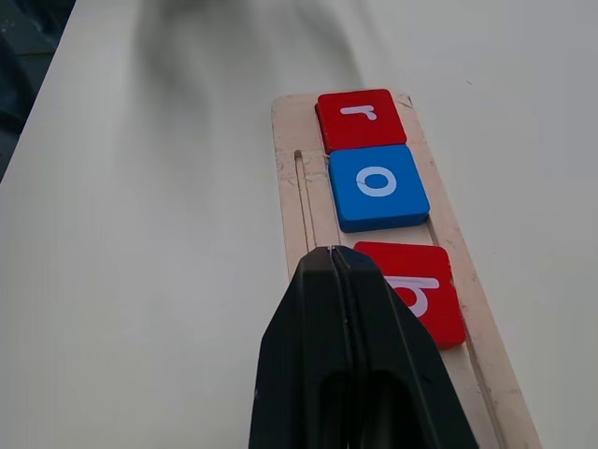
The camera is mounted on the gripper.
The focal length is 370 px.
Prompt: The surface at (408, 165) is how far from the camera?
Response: About 13.7 centimeters

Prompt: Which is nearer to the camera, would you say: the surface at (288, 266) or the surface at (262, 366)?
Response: The surface at (262, 366)

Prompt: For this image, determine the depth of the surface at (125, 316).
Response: About 12.2 centimeters

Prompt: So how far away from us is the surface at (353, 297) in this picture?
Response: About 6.8 centimeters

